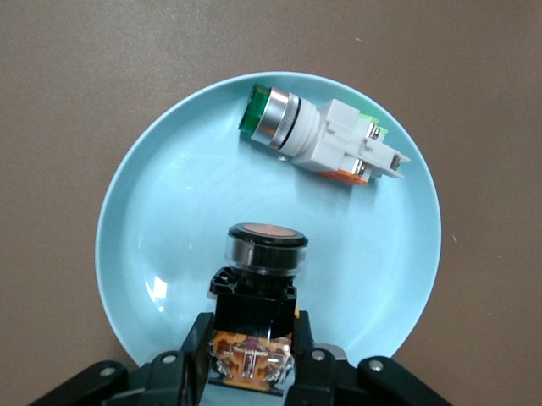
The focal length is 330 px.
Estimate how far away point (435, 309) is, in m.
0.22
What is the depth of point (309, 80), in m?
0.16
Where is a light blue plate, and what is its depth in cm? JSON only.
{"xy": [190, 179], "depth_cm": 17.0}
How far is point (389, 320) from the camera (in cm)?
20.1
